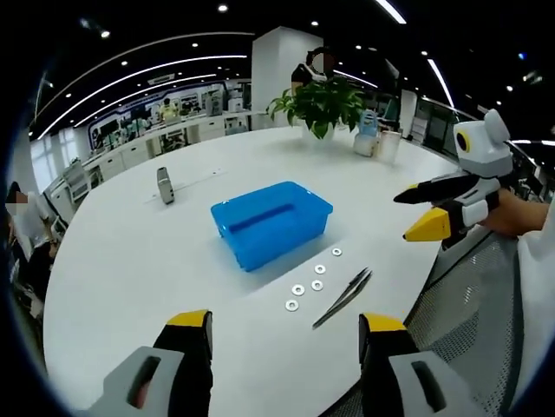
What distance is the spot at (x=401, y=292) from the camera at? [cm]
21.8 cm
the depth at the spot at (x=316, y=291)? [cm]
22.9 cm
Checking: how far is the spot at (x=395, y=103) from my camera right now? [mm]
1362 mm
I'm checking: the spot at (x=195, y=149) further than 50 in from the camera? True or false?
false
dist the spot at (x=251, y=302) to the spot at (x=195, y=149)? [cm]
83.4 cm
